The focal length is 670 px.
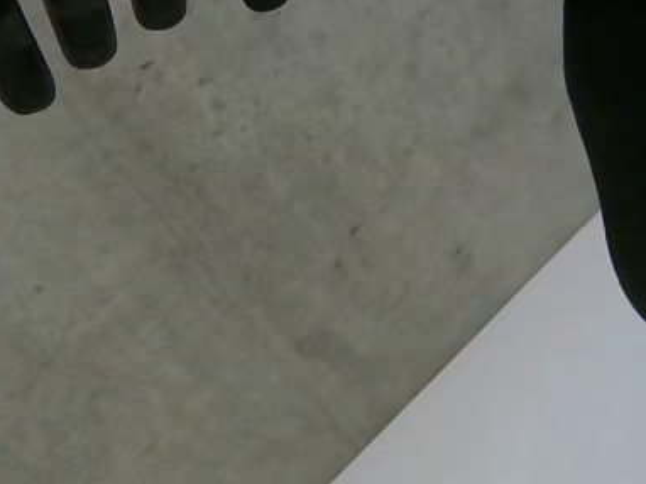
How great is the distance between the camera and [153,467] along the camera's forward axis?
1.941ft

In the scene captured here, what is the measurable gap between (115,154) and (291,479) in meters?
0.35

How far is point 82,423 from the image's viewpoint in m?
0.58

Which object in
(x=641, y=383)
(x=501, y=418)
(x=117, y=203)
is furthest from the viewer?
(x=117, y=203)

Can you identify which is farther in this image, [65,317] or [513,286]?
[513,286]

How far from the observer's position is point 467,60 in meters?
0.76

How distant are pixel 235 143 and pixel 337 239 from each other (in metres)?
0.14

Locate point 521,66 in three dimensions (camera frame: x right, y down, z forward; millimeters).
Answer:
(226, -200, 778)

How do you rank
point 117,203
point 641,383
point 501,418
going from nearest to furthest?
point 641,383 → point 501,418 → point 117,203

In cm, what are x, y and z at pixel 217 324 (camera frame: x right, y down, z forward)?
(-10.2, 7.9, 62.9)

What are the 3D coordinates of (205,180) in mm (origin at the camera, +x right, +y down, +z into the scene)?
(-116, -60, 648)

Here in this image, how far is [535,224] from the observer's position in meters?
0.75

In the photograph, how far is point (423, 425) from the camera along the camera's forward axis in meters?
0.60

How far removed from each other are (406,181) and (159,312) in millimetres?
290

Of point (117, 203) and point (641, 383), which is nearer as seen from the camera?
point (641, 383)

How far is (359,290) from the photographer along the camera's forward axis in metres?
0.68

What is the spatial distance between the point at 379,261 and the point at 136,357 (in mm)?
261

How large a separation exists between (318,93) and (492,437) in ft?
1.26

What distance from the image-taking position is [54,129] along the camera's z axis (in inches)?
24.08

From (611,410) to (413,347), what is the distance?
0.28 meters

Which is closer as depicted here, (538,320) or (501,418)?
(501,418)

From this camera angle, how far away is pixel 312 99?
2.279ft

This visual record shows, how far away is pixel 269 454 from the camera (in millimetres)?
626
